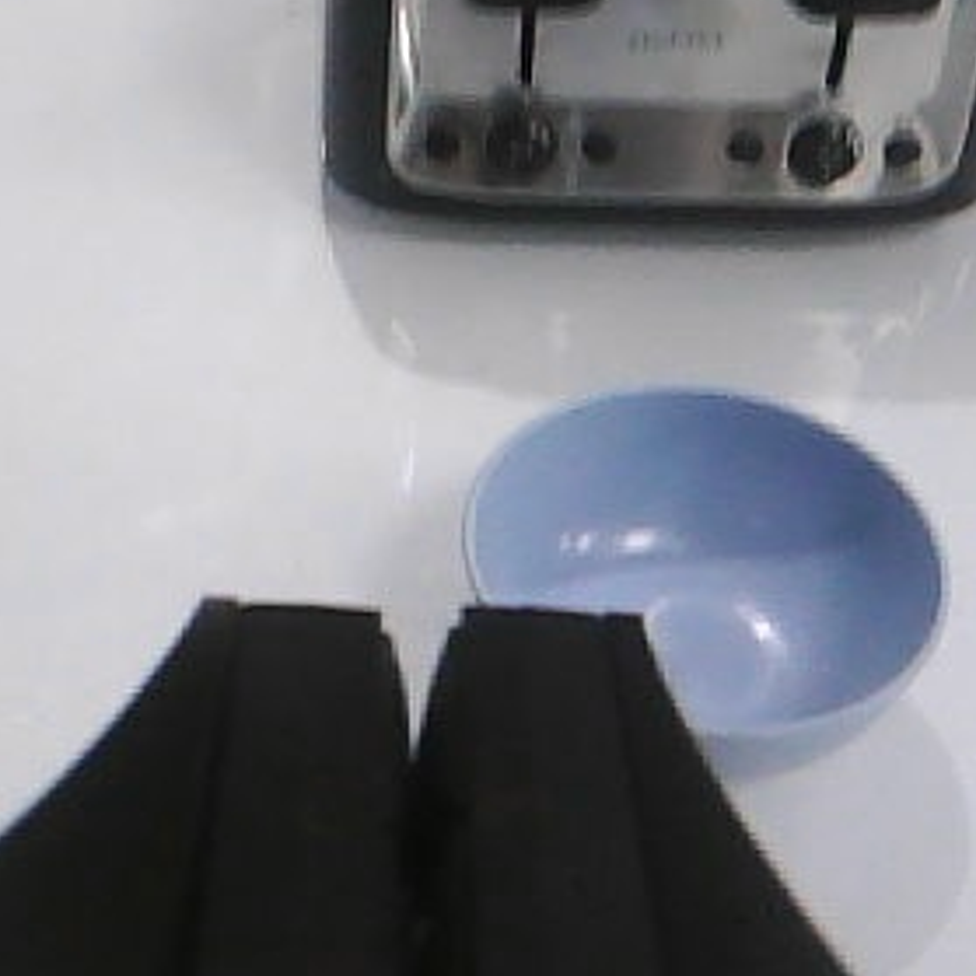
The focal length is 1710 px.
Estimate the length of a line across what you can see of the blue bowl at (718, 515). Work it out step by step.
True size ≈ 13.0 cm
Edge pixels: (519, 430), (910, 670)
Size in pixels = √((910 − 519)² + (670 − 430)²) = 459 px
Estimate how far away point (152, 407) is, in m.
0.606
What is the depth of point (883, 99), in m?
0.648
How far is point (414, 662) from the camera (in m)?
0.522
